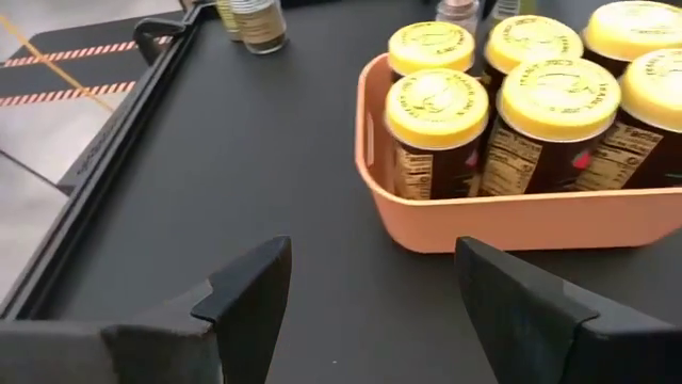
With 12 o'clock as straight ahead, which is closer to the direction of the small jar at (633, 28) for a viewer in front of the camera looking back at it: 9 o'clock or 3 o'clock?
9 o'clock
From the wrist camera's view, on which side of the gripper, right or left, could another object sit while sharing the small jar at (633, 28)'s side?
Right
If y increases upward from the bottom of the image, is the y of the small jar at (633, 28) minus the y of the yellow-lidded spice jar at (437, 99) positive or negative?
Positive
